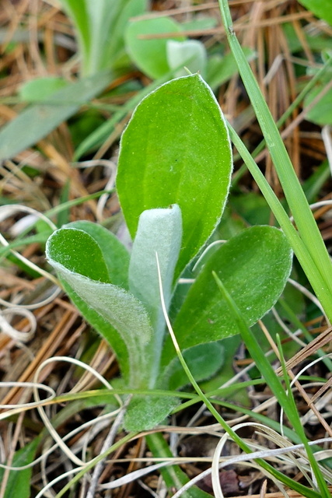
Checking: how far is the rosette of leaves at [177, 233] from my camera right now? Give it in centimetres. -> Estimated at 14.7 centimetres.
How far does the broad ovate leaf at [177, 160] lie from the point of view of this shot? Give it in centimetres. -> 15.7 centimetres from the camera.
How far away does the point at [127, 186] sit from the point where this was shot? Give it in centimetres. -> 16.1 centimetres or so.
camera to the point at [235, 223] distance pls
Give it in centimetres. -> 19.4 centimetres.
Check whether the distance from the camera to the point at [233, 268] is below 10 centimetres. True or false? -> false
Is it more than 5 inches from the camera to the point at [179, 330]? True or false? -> true
